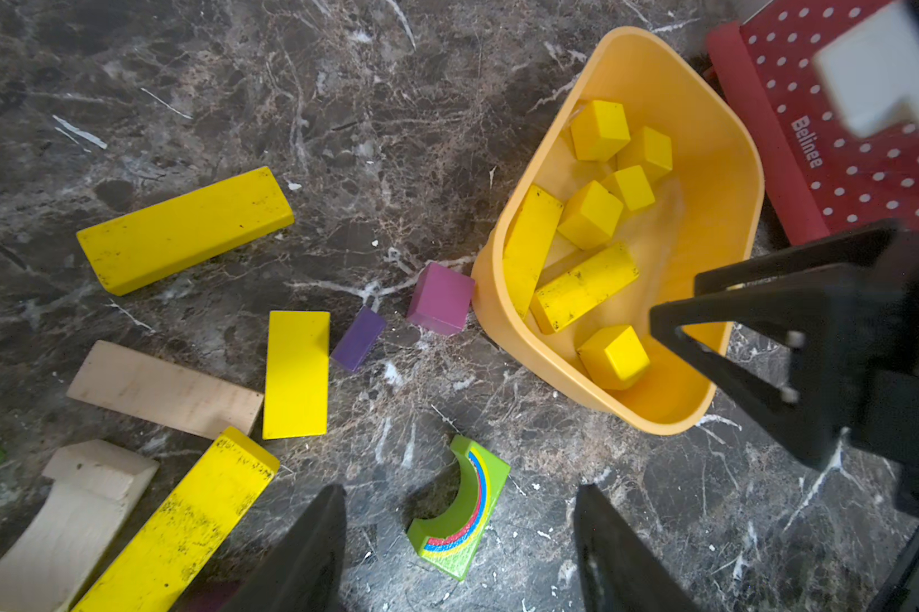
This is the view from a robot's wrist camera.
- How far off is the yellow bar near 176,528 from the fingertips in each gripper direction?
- It needs 12.0 centimetres left, 6.8 centimetres down and 3.8 centimetres forward.
